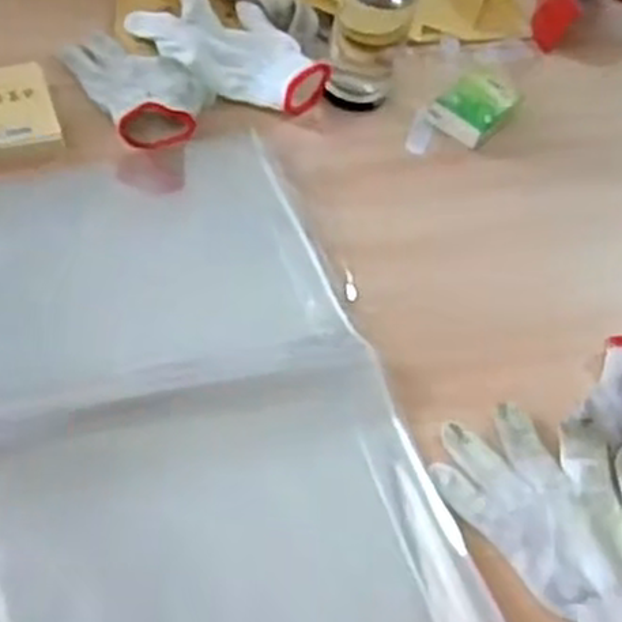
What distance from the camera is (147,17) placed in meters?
0.88

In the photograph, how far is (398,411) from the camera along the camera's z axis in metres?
0.71

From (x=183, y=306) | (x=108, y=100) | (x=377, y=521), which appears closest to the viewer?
(x=377, y=521)

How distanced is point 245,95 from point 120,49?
0.12 m

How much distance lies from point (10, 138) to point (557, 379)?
1.550 ft

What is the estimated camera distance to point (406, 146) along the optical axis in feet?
2.92

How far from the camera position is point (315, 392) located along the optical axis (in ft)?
2.30

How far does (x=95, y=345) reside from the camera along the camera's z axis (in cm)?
71.3

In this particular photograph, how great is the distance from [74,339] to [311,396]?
17.9 cm

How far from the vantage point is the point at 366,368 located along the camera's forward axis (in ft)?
2.38

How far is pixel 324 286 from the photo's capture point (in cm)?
76.9

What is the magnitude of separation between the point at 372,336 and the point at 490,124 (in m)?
0.26

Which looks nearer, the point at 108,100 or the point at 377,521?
the point at 377,521

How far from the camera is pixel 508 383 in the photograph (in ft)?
2.43

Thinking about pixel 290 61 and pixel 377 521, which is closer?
pixel 377 521

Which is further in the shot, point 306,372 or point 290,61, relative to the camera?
point 290,61

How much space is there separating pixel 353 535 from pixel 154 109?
0.37 m

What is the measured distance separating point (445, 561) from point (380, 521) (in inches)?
1.82

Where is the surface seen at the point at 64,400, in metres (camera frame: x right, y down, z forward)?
(-0.174, 0.064, 0.672)

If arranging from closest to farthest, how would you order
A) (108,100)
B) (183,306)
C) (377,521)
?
(377,521) → (183,306) → (108,100)

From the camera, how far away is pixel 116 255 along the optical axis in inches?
30.38

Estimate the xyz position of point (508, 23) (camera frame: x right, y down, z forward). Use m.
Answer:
(0.192, -0.288, 1.028)

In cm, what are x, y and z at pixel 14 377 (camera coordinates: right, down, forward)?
(-21.2, 4.8, 67.5)
